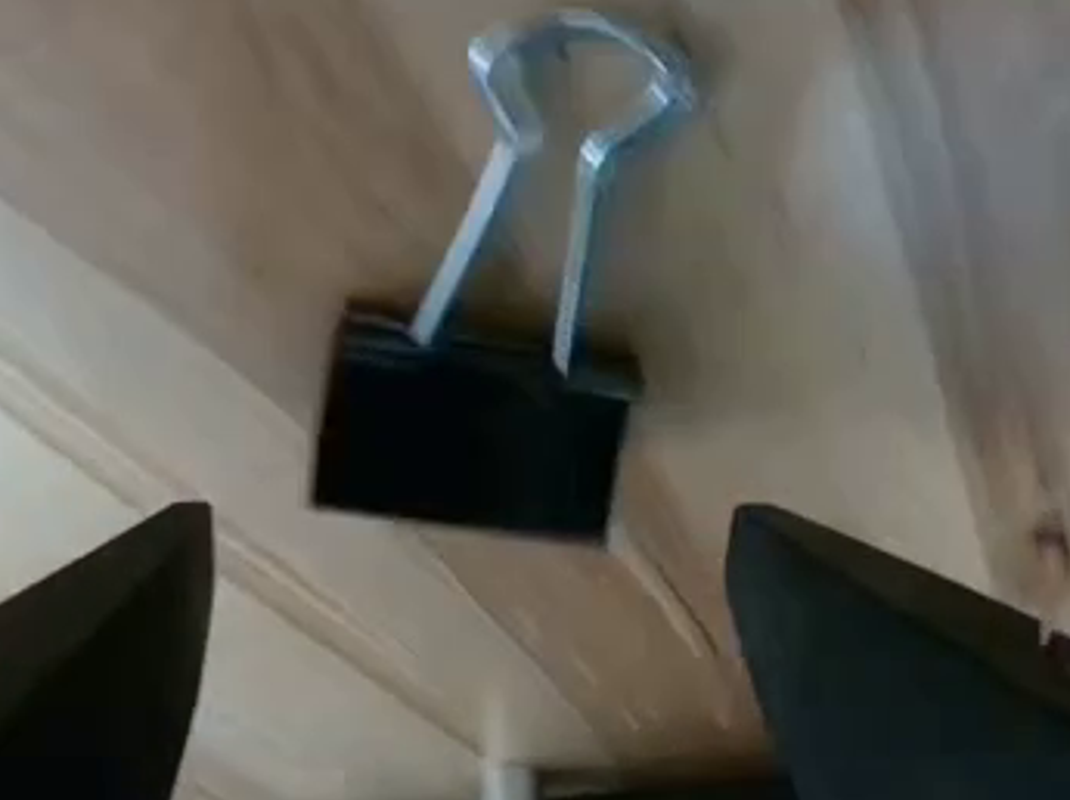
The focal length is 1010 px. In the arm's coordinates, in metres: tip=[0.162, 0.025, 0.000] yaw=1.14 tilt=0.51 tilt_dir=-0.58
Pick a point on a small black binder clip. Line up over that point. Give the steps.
Small black binder clip: pixel (469, 448)
Spot straight below the gripper: (496, 444)
Gap right in the image ≈ -0.003 m
Gap up in the image ≈ 0.000 m
Image right, in the arm's axes = (cos(yaw), sin(yaw)) = (cos(1.14), sin(1.14)) = (0.418, 0.909)
Image up, in the arm's axes = (-sin(yaw), cos(yaw)) = (-0.909, 0.418)
Move = gap right × image right + gap up × image up = -0.003 × (0.418, 0.909) + 0.000 × (-0.909, 0.418) = (-0.001, -0.003) m
Target = tip + move = (0.162, 0.025) + (-0.001, -0.003) = (0.161, 0.022) m
Distance to move = √((-0.001)² + (-0.003)²) = 0.003 m
Lined up already (within 0.02 m)? 0.003 < 0.02, so yes
